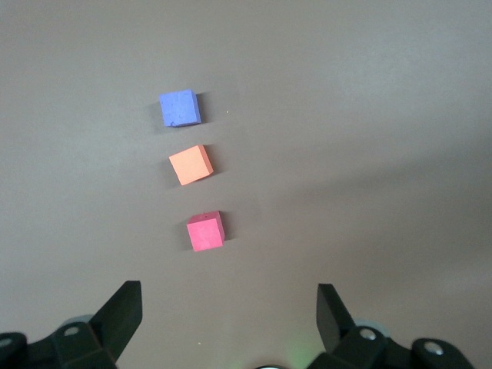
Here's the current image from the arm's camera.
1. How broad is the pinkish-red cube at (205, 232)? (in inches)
Probably around 2.7 in.
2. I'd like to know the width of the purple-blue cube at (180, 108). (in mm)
68 mm or so.
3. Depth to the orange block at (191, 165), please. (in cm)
The depth is 55.9 cm.
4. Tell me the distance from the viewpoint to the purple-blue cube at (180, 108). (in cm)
Close to 54.7 cm.
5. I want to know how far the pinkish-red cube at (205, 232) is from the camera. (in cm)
It's 59.0 cm away.
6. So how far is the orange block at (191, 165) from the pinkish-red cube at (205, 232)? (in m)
~0.136 m
